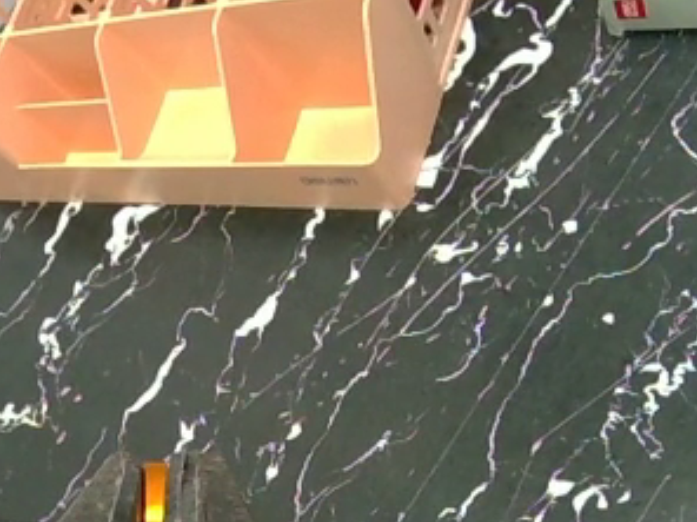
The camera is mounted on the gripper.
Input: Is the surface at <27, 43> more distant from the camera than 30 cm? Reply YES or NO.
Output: YES
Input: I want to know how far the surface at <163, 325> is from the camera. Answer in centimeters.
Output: about 49.9 cm
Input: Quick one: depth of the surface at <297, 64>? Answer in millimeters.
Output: about 487 mm
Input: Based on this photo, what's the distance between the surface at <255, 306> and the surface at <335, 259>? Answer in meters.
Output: about 0.048 m
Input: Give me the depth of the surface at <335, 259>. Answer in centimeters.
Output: about 47.2 cm
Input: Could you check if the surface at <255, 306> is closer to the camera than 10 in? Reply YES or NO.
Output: NO
